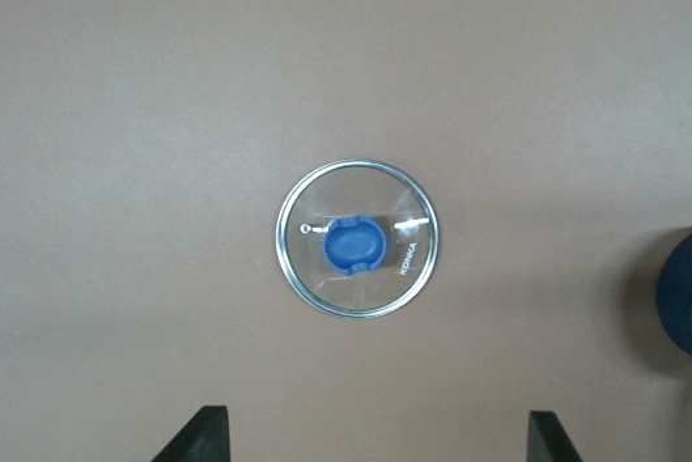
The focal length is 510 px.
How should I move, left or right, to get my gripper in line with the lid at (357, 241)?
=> Easy: left.
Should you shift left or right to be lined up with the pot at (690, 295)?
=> Right, I think.
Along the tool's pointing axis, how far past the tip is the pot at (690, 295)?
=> 0.338 m in the pointing direction.
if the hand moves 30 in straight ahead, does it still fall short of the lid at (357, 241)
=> Nope.
